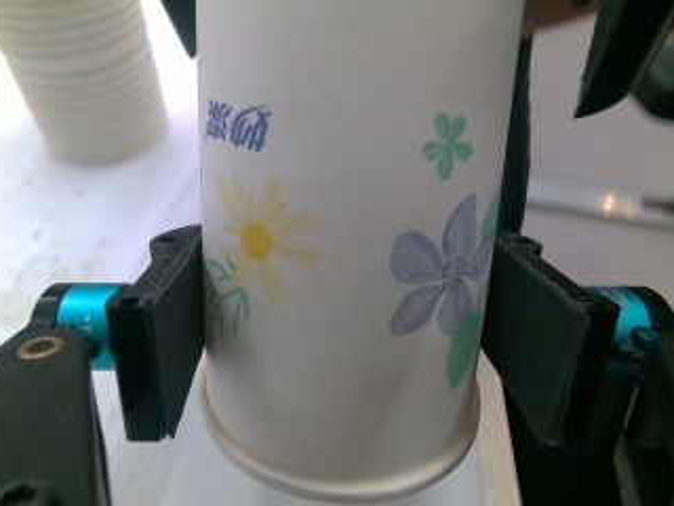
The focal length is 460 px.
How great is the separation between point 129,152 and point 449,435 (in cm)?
23.1

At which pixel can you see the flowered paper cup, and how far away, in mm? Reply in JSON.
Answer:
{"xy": [348, 243], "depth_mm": 62}

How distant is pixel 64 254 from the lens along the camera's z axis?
0.201 meters

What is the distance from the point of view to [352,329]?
2.57 inches

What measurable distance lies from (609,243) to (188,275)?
123.1cm

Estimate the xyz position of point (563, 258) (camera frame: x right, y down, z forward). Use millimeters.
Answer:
(513, 12, 1084)

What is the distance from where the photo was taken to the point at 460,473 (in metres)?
0.154

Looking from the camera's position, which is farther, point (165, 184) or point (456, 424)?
point (165, 184)

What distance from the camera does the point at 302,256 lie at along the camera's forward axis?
0.063m

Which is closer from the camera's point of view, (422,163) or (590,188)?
(422,163)

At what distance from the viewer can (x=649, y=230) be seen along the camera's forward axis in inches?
44.98

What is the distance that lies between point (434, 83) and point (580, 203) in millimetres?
1289

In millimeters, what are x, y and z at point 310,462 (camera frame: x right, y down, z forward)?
(-4, 33, 71)

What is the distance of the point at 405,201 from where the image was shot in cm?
6.1

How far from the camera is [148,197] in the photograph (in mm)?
230

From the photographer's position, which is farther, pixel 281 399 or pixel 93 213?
pixel 93 213

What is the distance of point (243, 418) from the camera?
0.074 meters
